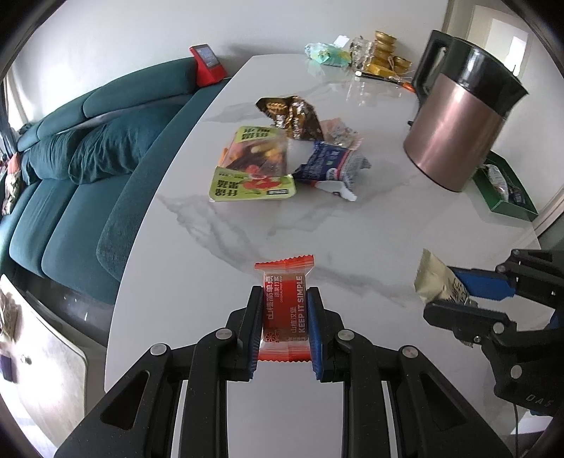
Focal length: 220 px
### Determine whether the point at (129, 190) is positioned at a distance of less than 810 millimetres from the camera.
yes

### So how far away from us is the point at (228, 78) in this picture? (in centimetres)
72.6 centimetres

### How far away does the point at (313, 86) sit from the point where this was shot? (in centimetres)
43.2 centimetres

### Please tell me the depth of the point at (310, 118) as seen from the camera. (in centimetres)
25.0 centimetres

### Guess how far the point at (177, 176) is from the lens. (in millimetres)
242 millimetres

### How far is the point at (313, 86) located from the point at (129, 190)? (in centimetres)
49.8 centimetres

